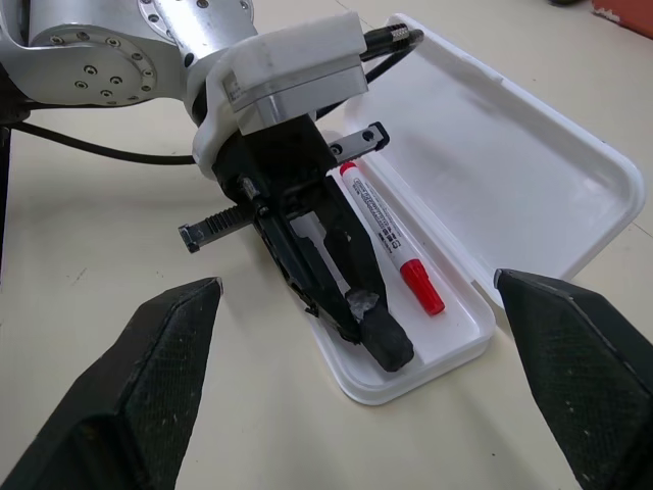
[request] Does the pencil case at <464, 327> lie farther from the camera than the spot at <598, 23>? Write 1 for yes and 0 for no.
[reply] 0
